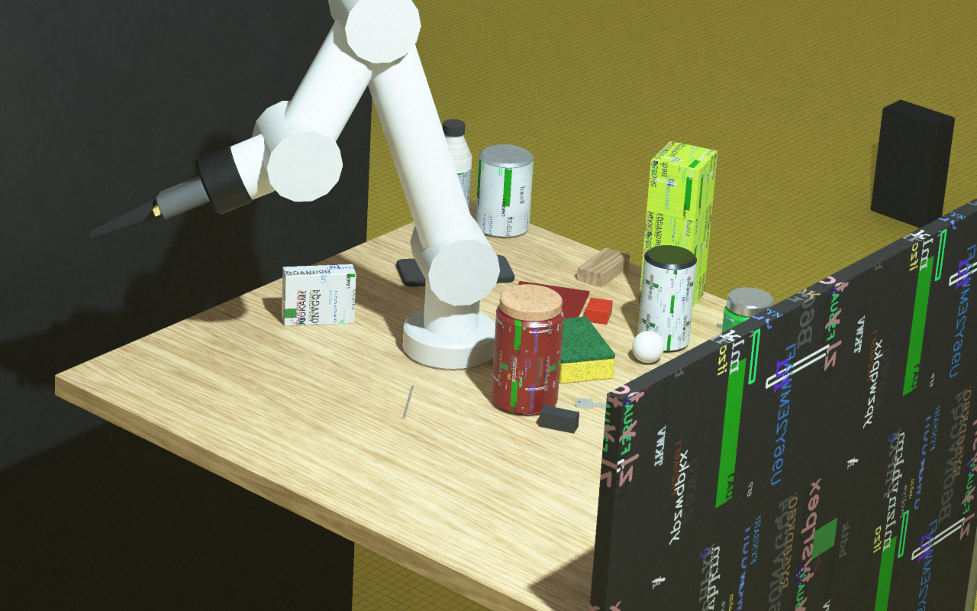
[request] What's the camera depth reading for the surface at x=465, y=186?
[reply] roughly 3.93 meters
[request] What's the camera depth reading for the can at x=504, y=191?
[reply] roughly 3.91 meters
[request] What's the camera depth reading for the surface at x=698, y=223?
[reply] roughly 3.72 meters
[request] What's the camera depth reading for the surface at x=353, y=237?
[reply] roughly 4.21 meters
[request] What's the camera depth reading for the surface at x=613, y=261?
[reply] roughly 3.85 meters
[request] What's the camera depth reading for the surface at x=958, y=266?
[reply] roughly 3.40 meters
